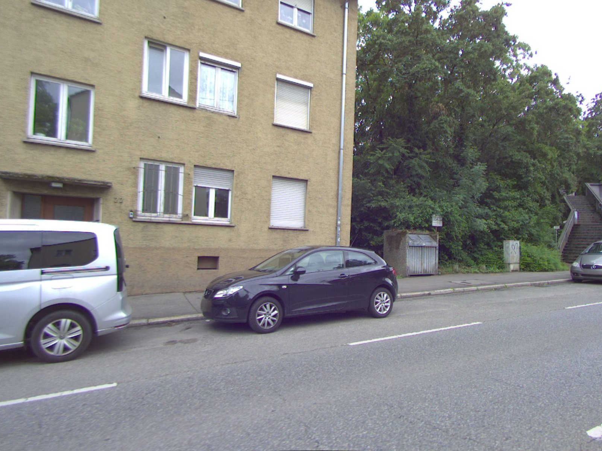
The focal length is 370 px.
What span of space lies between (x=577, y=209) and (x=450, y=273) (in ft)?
66.7

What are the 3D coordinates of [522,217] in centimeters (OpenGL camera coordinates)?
(1042, 38, -1691)

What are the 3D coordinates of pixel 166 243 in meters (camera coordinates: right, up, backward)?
(-3.33, -0.42, -9.36)

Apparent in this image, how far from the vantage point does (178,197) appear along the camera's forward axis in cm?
955

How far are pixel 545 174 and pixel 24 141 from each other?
2466cm

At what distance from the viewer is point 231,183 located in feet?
33.5

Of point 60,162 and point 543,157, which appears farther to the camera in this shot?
point 543,157

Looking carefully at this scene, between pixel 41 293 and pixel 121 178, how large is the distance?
184 inches

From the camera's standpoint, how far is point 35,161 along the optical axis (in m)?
8.15

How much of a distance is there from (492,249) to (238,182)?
1260 centimetres

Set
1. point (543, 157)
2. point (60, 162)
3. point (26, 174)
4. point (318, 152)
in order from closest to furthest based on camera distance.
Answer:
1. point (26, 174)
2. point (60, 162)
3. point (318, 152)
4. point (543, 157)

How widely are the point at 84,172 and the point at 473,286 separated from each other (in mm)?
11061

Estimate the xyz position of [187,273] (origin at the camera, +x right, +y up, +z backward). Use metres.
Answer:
(-2.89, -1.16, -9.60)

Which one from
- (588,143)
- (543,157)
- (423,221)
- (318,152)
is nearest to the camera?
(318,152)

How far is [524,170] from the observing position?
18.4 meters

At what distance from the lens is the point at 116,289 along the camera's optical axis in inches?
203

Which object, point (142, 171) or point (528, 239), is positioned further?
point (528, 239)

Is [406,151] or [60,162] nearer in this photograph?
[60,162]

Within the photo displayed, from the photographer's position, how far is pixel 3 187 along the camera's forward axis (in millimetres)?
7906

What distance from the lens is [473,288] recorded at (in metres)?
11.0

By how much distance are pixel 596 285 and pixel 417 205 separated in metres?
6.80

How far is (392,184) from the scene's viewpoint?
56.3 feet

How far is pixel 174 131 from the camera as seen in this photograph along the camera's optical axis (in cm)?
946
